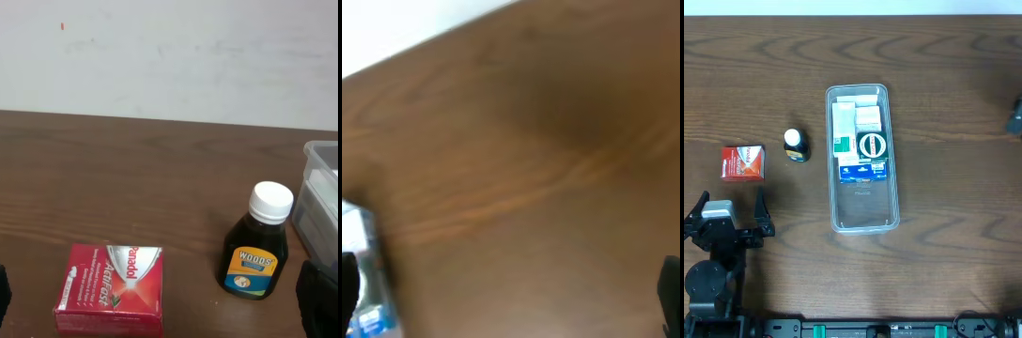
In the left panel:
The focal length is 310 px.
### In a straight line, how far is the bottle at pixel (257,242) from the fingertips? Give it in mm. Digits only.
176

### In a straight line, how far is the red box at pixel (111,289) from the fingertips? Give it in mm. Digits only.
168

